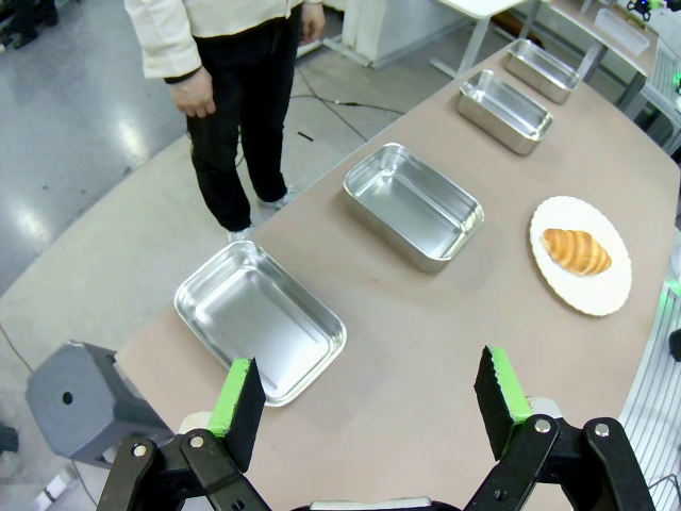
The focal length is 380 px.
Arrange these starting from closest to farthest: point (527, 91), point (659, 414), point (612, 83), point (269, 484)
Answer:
point (269, 484) → point (659, 414) → point (527, 91) → point (612, 83)

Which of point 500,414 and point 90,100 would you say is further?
point 90,100

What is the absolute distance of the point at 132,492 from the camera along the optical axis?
0.243 ft

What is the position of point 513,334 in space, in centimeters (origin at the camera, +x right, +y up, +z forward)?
(23.5, -8.5, 50.8)

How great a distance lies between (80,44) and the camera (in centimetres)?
204.8

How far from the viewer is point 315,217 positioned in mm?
551

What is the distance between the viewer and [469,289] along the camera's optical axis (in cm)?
53.0

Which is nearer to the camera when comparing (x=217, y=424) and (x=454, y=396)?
(x=217, y=424)

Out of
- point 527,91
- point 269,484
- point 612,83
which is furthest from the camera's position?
point 612,83

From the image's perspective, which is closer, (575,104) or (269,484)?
(269,484)

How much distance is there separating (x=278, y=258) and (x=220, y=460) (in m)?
0.44

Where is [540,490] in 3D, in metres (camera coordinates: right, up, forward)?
(0.252, -0.283, 0.407)

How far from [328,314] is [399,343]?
0.10 metres

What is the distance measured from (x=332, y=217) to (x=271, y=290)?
0.469 feet

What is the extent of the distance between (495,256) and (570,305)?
0.15 m

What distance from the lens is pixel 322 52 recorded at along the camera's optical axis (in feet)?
6.98

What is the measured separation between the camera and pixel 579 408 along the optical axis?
468 millimetres

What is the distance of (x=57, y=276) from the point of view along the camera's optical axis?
1.27 metres

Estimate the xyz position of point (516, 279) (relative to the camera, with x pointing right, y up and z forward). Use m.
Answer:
(0.256, -0.007, 0.547)

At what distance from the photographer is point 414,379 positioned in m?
0.47

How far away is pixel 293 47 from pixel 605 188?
31.18 inches

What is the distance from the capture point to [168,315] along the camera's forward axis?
463 mm

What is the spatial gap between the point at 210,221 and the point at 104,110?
1128mm
